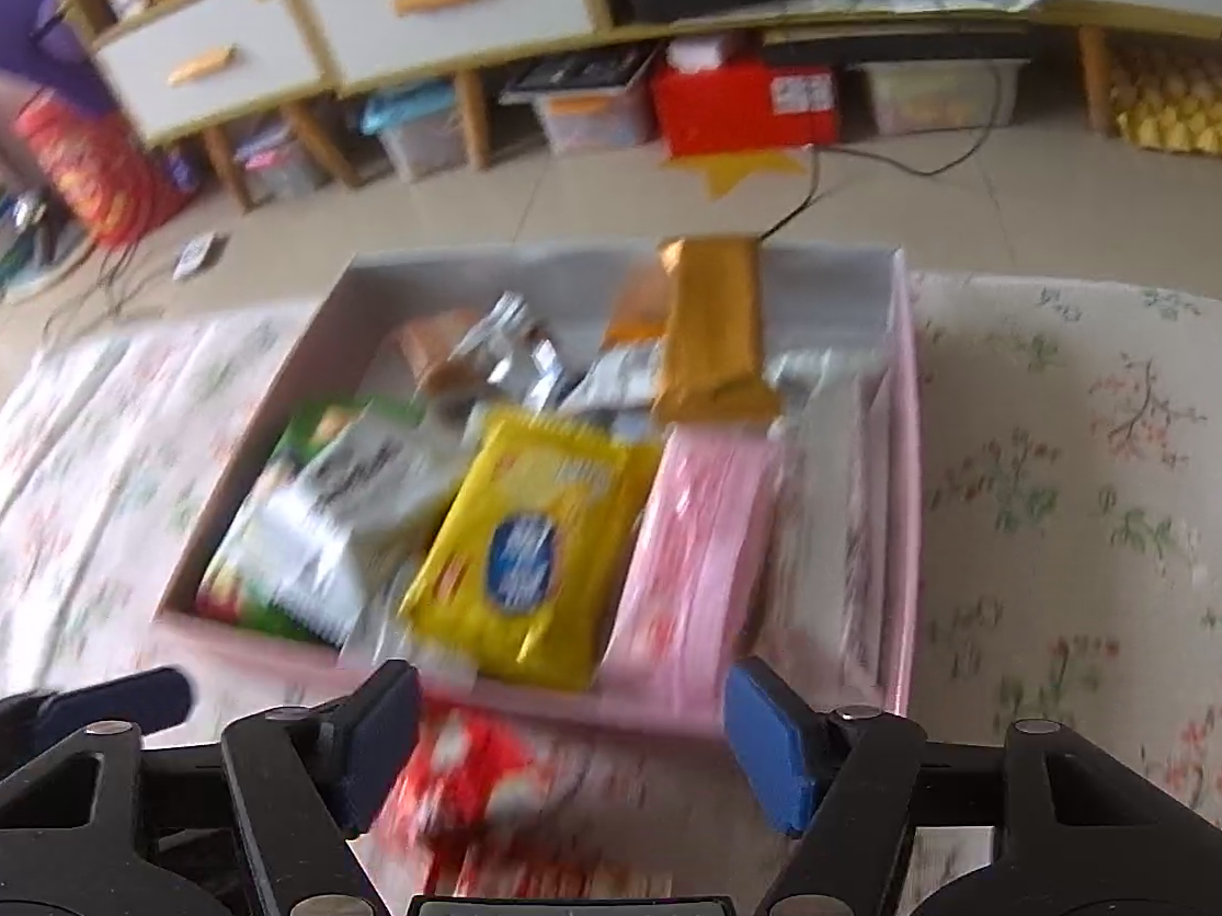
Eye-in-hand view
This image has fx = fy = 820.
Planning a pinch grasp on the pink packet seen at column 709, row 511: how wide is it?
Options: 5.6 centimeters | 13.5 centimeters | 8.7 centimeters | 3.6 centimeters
3.6 centimeters
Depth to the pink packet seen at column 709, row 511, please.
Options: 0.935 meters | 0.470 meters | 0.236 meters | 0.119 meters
0.236 meters
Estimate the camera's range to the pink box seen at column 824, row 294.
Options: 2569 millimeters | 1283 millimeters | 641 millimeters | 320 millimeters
320 millimeters
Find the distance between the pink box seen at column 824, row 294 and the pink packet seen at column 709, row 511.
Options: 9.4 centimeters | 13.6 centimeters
13.6 centimeters
